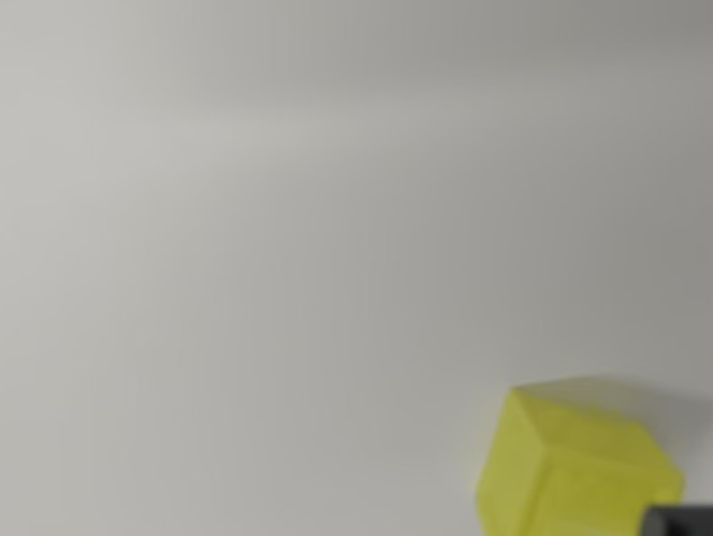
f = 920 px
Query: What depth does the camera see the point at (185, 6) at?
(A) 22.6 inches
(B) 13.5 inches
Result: (B)
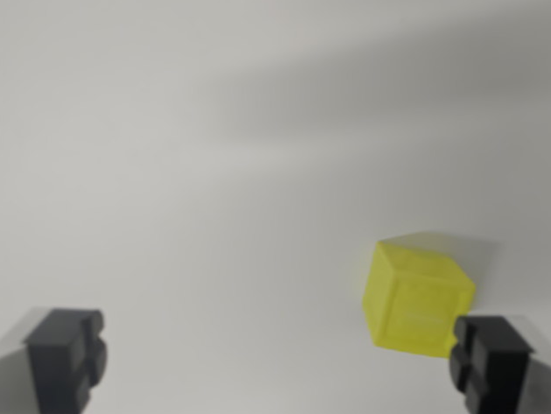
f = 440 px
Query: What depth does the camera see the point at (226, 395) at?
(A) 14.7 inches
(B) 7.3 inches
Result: (A)
